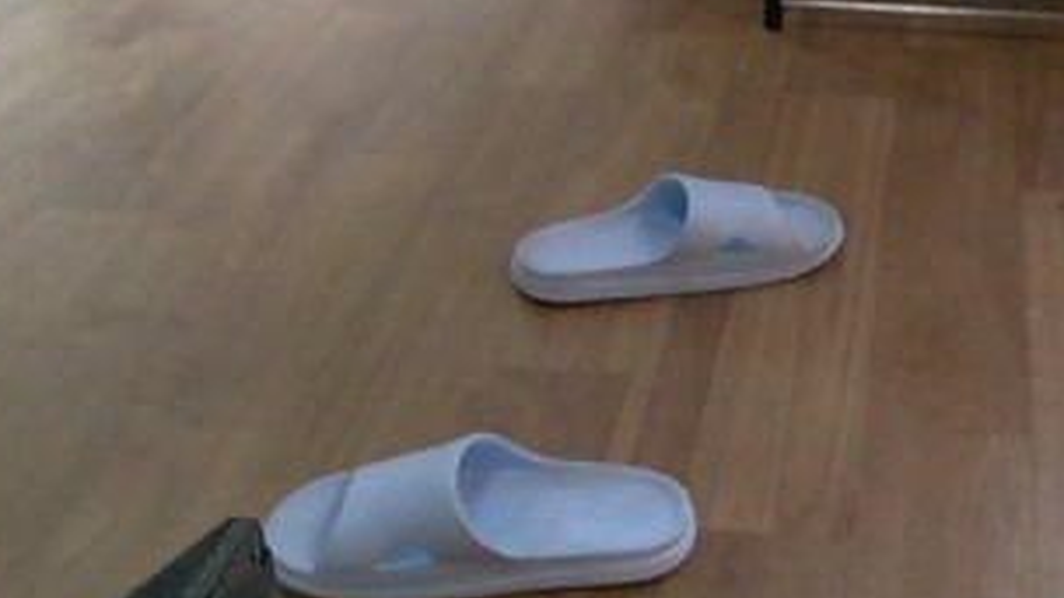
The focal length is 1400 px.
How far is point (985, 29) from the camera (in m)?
1.402
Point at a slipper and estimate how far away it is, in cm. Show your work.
Position in the image: (460, 519)
Opposite edges: (472, 439), (487, 595)
Apparent span = sqrt((487 - 472)^2 + (595 - 439)^2) = 157 px
True span ≈ 8.7 cm
Distance = focal length * true span / apparent span = 1400 * 8.7 / 157 = 77.6 cm
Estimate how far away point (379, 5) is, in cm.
145.8
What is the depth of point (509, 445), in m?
0.788
